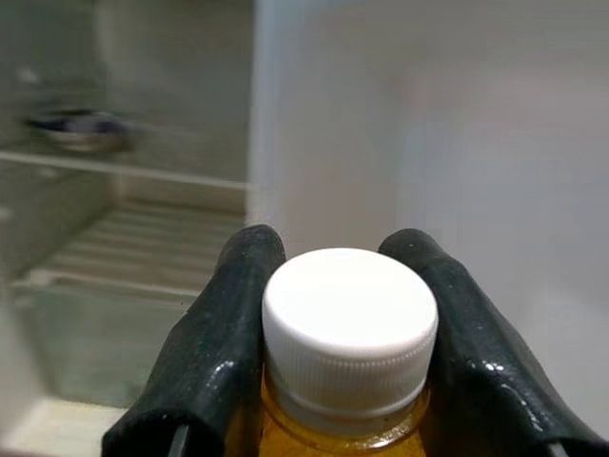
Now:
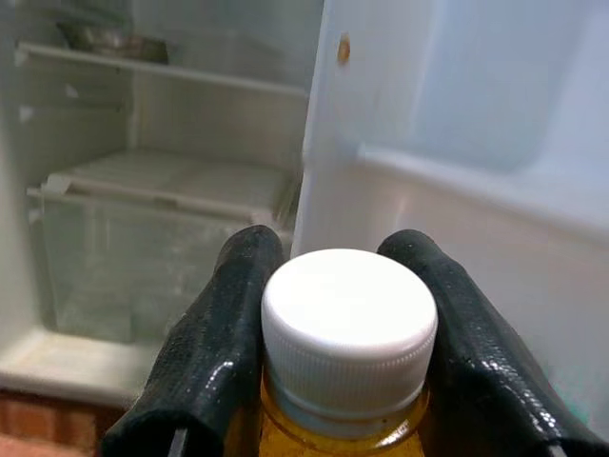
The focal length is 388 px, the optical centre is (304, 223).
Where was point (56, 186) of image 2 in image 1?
[43, 280]
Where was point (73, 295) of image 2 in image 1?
[71, 366]
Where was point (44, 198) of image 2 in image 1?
[31, 289]
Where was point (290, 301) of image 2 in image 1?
on the gripper
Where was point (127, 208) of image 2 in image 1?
[109, 296]
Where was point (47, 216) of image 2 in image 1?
[36, 303]
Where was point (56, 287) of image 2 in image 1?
[55, 360]
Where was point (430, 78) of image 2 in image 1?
hidden
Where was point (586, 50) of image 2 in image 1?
hidden
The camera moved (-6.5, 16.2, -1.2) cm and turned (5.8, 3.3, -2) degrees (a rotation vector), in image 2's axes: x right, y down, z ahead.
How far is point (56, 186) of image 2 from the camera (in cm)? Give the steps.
Match in image 1: (43, 280)
Lens distortion: small
With the camera's turn undone = (43, 280) rotated by (-5.8, -3.3, 2) degrees = (1, 314)
Parallax in y = 314 - 186 = 128 px
Pixels from centre = 314 - 223 = 91 px
Depth = (focal length × move down - pixels from centre × move ahead) / parallax = (388 × 16.2 - 91 × (-1.2)) / 128 = (6285.6 - (-109.2)) / 128 = 6394.8 / 128 = 50.0 cm
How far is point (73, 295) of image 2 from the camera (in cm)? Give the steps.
Match in image 1: (71, 366)
Lens distortion: small
With the camera's turn undone = (71, 366) rotated by (-5.8, -3.3, 2) degrees = (22, 410)
Parallax in y = 410 - 295 = 115 px
Pixels from centre = 410 - 223 = 187 px
Depth = (focal length × move down - pixels from centre × move ahead) / parallax = (388 × 16.2 - 187 × (-1.2)) / 115 = (6285.6 - (-224.4)) / 115 = 6510 / 115 = 56.6 cm
